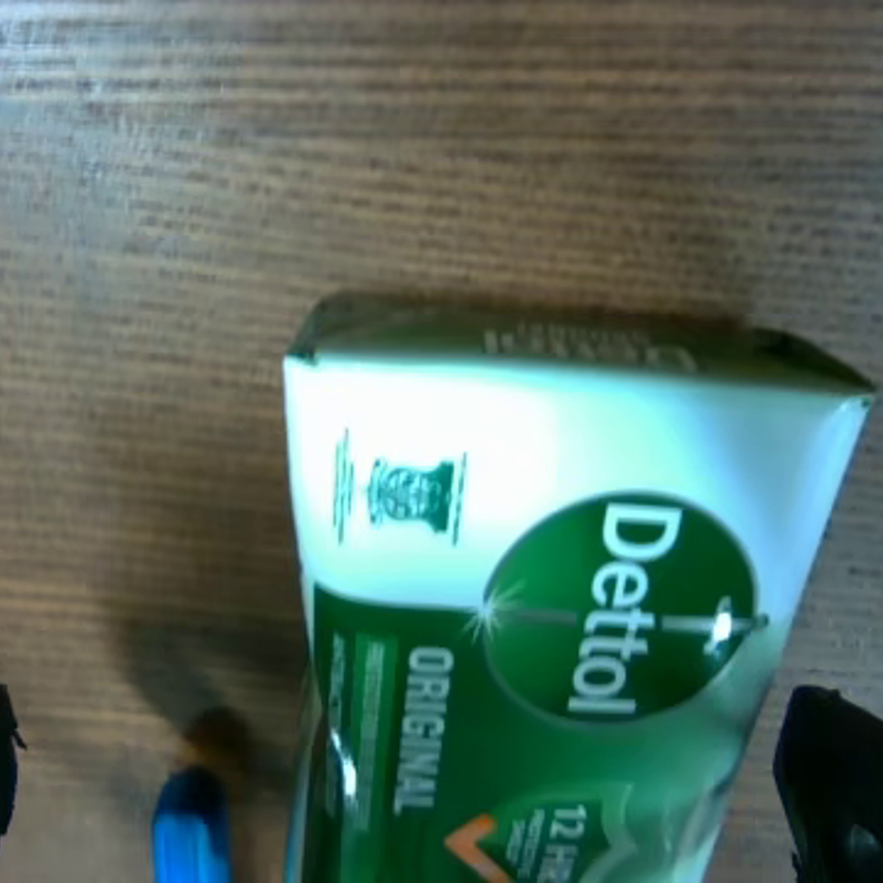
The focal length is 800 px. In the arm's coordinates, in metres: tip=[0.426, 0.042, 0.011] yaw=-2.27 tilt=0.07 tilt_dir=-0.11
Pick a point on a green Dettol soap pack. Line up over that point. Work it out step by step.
Green Dettol soap pack: pixel (565, 474)
Spot straight below the gripper: (392, 724)
Offset right in the picture ≈ 0.017 m
Offset up in the picture ≈ 0.036 m
Picture right, in the arm's axes = (cos(yaw), sin(yaw)) = (cos(-2.27), sin(-2.27)) = (-0.644, -0.765)
Picture up, in the arm's axes = (-sin(yaw), cos(yaw)) = (0.765, -0.644)
Move = offset right × picture right + offset up × picture up = 0.017 × (-0.644, -0.765) + 0.036 × (0.765, -0.644) = (0.017, -0.036) m
Target = tip + move = (0.426, 0.042) + (0.017, -0.036) = (0.443, 0.006) m
Distance to move = √(0.017² + (-0.036)²) = 0.040 m
Lined up to begin with (within 0.02 m)? 0.040 ≥ 0.02, so no
